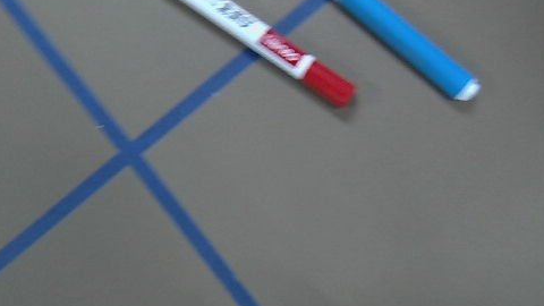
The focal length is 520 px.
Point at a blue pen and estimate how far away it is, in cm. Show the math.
Location: (460, 86)
Opposite edges: (378, 35), (396, 14)
Apparent span = √((396 − 378)² + (35 − 14)²) = 28 px
True span ≈ 1.5 cm
Depth = focal length × true span ÷ apparent span = 520 × 1.5 ÷ 28 = 27.9 cm
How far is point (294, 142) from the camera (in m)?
0.320
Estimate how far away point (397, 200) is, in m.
0.318
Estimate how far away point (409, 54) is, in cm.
30.7
